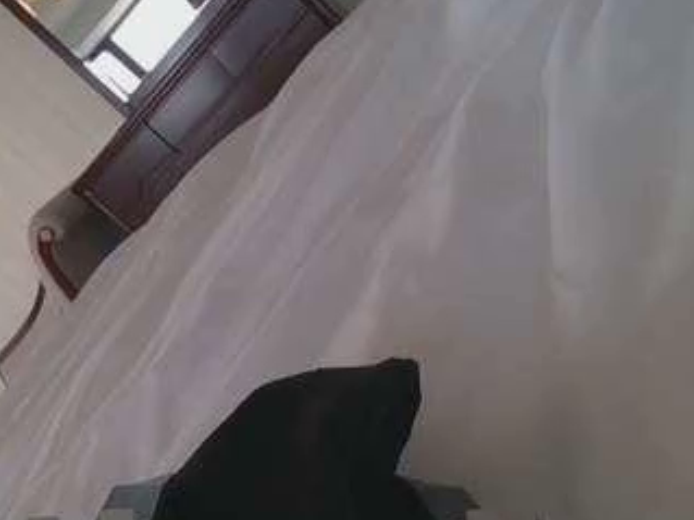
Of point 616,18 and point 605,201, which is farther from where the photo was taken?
point 616,18

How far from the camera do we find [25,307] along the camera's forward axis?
3891mm

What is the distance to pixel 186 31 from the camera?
3.444 meters

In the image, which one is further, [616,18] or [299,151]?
[299,151]

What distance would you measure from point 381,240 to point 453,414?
149 mm

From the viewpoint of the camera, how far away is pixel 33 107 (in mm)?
3567

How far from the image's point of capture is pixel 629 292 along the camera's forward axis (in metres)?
0.197

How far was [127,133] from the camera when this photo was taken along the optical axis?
3139 mm

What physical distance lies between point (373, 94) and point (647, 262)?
42.8cm

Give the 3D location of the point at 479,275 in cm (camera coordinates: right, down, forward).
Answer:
(3.9, 0.5, 26.3)

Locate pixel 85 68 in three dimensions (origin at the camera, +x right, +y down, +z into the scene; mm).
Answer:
(-1080, -791, 3463)

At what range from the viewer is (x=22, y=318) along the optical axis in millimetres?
3909

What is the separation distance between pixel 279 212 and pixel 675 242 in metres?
0.381

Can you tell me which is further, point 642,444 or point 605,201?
point 605,201

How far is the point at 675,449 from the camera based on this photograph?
0.155m

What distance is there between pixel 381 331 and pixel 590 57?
0.363ft

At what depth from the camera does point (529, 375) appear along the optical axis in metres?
0.207

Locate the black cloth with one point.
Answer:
(310, 434)
